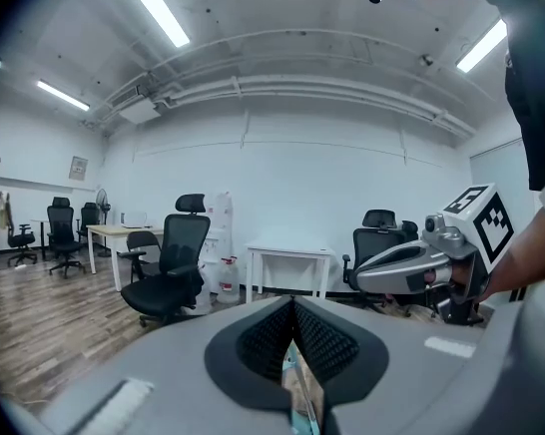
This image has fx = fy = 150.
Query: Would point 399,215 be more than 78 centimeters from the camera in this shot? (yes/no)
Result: yes
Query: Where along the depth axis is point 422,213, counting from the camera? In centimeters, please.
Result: 163.7 centimeters
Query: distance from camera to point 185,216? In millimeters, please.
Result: 1322 millimeters
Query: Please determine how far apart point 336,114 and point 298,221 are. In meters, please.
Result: 1.742 meters
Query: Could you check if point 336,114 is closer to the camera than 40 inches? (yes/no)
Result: no
